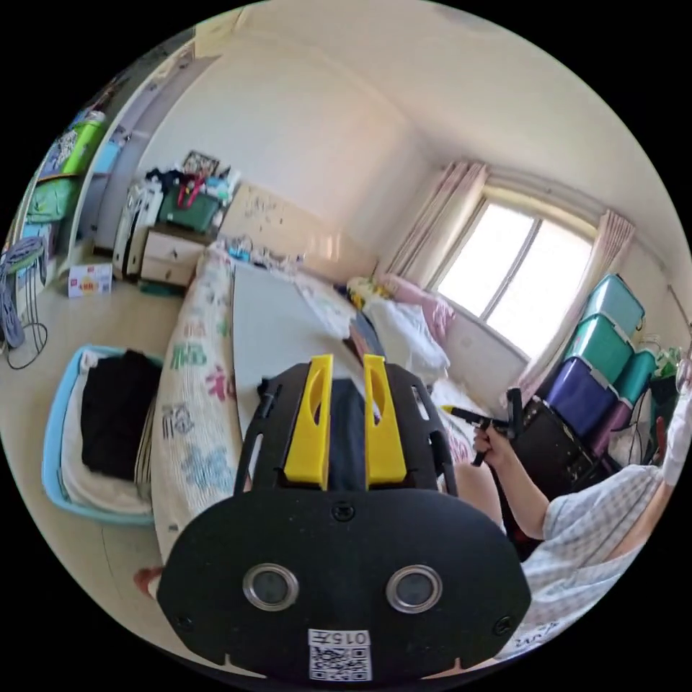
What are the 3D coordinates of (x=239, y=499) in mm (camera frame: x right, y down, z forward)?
(-32, 44, 45)

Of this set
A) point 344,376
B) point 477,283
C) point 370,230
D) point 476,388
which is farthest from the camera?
point 370,230

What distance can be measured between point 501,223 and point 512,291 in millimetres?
939

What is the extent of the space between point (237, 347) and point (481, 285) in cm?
246.0

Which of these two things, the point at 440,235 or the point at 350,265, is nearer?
the point at 440,235

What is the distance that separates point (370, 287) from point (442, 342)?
0.94m

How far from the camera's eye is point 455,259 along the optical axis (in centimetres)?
217.7

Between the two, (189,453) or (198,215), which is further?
(198,215)

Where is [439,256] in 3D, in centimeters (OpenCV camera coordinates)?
(109.2, -114.6, 211.4)

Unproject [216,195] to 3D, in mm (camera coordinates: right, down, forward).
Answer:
(-1091, -1299, 1152)

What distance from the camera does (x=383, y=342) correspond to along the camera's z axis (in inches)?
33.71

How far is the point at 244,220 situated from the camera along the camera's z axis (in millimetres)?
1600

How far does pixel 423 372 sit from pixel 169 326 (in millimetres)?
1540

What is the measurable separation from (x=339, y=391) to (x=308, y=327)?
1.414 feet

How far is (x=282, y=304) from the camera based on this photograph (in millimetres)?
999

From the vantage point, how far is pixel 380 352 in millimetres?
845

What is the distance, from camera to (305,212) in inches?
74.49

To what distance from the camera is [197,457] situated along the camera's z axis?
24.0cm

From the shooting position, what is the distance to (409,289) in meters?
1.84

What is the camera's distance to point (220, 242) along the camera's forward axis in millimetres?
1345

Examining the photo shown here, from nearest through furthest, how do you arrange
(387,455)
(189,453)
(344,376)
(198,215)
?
(387,455), (189,453), (344,376), (198,215)

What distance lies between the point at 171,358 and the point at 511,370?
2.18m

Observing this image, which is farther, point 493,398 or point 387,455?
point 493,398
